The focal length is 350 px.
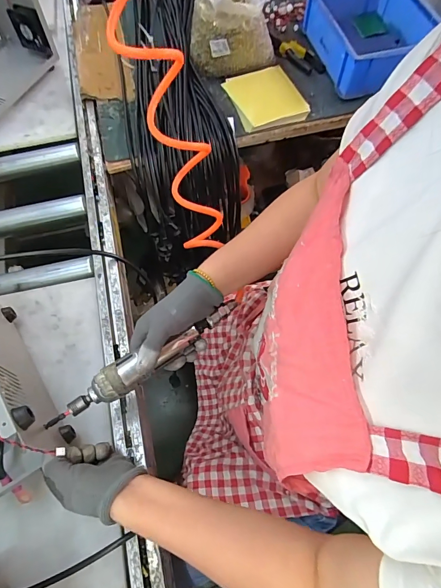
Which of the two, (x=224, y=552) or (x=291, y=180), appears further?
(x=291, y=180)

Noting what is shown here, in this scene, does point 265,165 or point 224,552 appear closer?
point 224,552

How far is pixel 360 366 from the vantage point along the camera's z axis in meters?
0.234

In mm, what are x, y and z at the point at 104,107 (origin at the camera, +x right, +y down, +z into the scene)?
(-256, -396, 802)

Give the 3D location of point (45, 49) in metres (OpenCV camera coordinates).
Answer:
(-0.399, -0.540, 0.840)

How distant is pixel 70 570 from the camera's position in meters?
0.359

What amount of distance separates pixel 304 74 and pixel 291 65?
0.043m

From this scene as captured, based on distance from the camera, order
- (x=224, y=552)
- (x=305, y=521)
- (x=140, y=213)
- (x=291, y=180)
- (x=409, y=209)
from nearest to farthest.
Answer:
(x=409, y=209)
(x=224, y=552)
(x=305, y=521)
(x=140, y=213)
(x=291, y=180)

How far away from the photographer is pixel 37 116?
794mm

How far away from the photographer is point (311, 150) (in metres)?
1.324

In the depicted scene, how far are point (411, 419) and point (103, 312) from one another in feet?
1.519

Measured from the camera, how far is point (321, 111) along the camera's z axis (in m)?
0.801

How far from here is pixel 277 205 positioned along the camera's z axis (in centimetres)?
46.5

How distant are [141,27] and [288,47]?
34.4cm

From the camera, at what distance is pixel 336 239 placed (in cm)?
27.7

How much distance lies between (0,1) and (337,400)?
1103 millimetres

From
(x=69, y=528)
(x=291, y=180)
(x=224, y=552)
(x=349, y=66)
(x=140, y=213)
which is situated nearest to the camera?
(x=224, y=552)

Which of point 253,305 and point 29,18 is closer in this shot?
point 253,305

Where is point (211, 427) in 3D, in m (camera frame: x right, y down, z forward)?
(-0.019, 0.274, 0.679)

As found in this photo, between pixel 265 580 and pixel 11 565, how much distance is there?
1.051 feet

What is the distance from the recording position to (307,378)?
26.4 centimetres

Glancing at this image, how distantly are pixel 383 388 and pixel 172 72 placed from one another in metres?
0.401

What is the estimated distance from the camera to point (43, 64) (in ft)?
2.787
